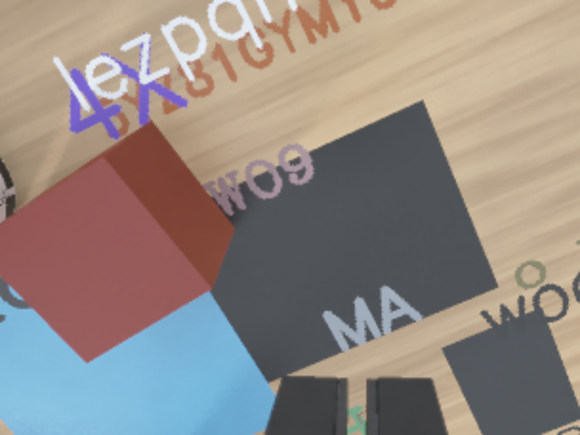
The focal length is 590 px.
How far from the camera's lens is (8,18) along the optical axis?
0.217m

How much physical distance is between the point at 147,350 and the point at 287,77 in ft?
0.430

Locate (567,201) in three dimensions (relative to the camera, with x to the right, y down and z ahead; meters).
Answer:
(0.111, -0.007, 0.228)

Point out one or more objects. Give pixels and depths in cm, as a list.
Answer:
- cube (113, 245): 18.9 cm

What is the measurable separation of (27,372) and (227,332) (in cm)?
8.8

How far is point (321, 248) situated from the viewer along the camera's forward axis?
0.241 metres

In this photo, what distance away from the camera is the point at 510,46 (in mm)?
208

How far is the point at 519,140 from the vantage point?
0.220 metres

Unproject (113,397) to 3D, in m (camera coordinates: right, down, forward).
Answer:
(-0.077, 0.080, 0.273)

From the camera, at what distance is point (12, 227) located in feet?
0.619

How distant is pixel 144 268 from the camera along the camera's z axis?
0.628 feet

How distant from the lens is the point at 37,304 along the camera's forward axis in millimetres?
198

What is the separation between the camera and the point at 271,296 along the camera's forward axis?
0.822ft
